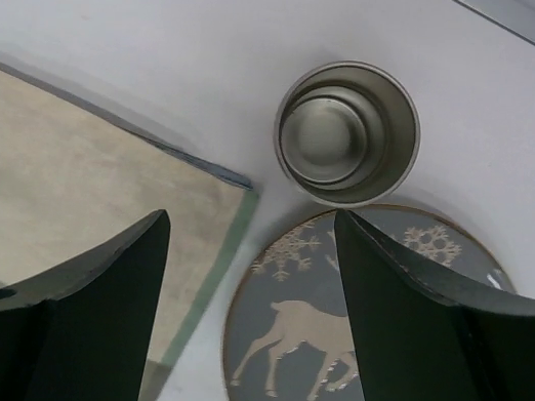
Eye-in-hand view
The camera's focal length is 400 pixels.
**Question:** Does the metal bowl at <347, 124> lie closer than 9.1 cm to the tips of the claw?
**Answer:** Nope.

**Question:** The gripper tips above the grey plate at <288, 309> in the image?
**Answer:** Yep.

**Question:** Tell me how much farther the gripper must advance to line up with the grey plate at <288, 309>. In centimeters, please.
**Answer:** 2.6

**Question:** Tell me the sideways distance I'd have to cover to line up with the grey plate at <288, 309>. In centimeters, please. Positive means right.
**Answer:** 2.6

